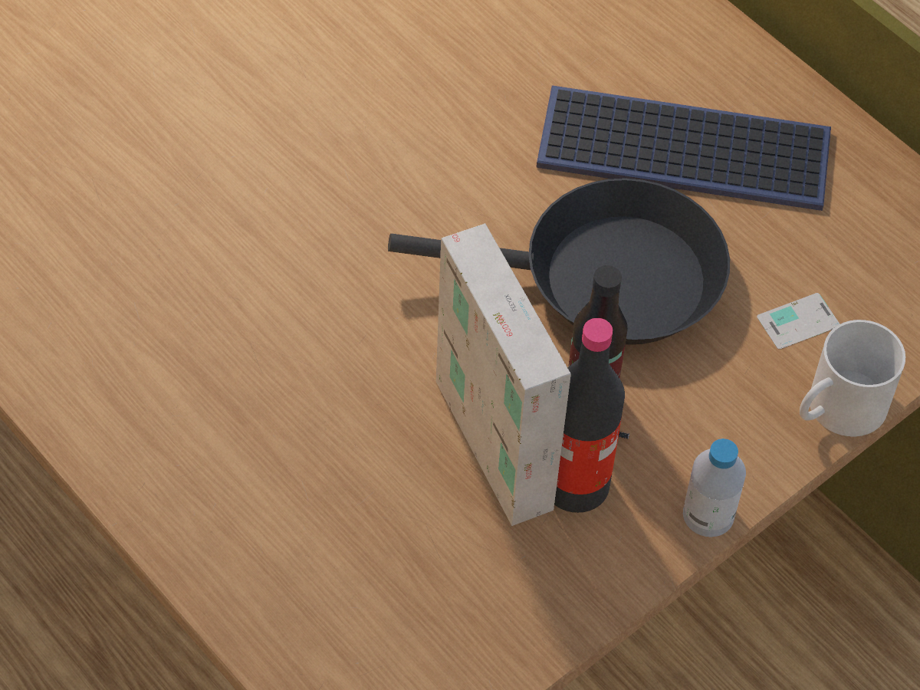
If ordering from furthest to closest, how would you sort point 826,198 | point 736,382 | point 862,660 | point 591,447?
point 862,660 > point 826,198 > point 736,382 > point 591,447

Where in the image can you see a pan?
[629,238]

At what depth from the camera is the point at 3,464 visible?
3415 mm

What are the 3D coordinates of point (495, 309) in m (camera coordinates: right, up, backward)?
(0.037, 0.037, -2.225)

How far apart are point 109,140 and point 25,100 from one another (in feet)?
0.420

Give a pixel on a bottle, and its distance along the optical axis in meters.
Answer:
(590, 423), 2.255 meters

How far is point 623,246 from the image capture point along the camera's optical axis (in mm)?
2617

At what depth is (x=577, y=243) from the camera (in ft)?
8.589

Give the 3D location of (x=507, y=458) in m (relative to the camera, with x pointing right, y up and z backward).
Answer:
(0.051, -0.122, -2.318)

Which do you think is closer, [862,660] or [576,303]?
[576,303]

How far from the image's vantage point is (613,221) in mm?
2639

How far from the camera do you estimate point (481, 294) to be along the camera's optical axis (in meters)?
2.235

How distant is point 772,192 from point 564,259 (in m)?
0.279

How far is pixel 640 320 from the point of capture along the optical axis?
2555 millimetres

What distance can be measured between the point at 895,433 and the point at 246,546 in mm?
1187

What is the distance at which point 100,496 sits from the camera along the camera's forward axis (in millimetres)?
2401

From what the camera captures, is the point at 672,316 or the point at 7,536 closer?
the point at 672,316

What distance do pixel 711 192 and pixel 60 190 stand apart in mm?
804

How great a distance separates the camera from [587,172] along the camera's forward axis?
105.39 inches
